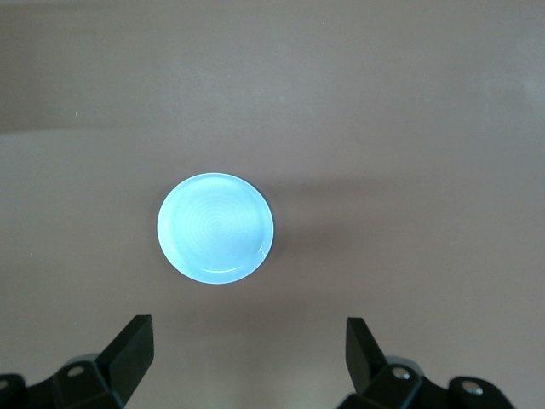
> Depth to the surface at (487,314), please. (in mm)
Close to 597 mm.
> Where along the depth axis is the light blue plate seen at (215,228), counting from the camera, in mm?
The camera is 543 mm from the light blue plate seen at (215,228).
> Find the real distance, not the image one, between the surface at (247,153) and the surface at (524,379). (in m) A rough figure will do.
Close to 0.67 m.
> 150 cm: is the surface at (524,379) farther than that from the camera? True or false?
false
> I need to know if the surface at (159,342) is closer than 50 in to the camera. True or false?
true
